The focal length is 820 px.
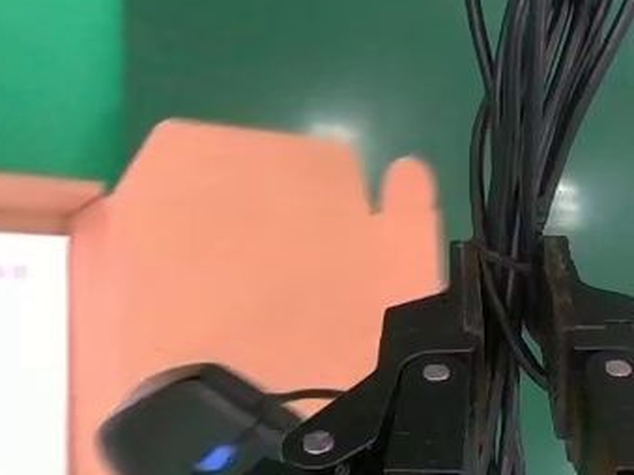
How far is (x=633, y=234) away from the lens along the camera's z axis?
0.815m

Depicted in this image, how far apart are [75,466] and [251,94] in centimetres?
26.6

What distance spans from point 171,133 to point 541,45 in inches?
13.87

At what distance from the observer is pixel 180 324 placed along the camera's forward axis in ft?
1.493

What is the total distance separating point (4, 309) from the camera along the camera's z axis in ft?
1.516

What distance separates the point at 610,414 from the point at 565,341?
2.1 cm

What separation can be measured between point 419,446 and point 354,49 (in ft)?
1.893

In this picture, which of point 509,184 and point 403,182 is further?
point 403,182

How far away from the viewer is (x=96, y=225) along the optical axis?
463 millimetres

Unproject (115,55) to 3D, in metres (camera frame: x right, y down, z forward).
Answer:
(-0.120, -0.111, 0.530)

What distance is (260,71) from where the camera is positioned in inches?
23.21

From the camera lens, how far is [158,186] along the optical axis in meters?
0.463

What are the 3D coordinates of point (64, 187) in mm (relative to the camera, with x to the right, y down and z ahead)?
(-127, -25, 450)

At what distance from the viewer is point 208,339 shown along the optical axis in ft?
1.514

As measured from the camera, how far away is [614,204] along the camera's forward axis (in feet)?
2.646

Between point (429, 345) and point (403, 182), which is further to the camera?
point (403, 182)

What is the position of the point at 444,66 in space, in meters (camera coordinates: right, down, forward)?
(0.112, -0.148, 0.704)

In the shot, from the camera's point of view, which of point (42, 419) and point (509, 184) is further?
point (42, 419)

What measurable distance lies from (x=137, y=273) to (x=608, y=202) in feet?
1.731

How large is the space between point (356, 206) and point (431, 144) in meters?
0.170

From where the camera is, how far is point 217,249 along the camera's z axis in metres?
0.473
